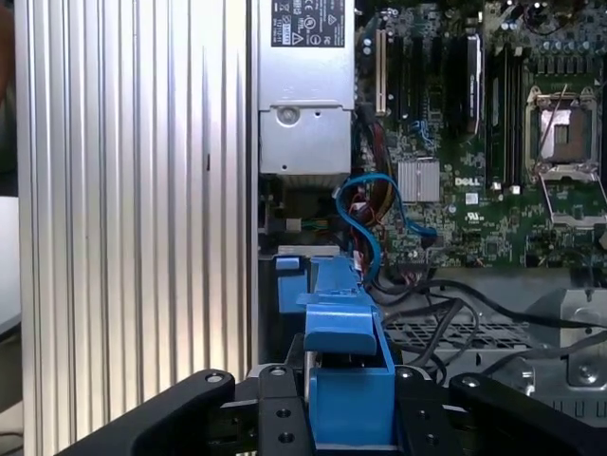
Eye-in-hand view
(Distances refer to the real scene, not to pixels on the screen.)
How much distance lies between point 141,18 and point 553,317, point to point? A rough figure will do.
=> 51 centimeters
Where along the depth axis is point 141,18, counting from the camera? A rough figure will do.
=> 41 centimeters
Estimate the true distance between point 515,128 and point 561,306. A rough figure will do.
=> 18 centimeters
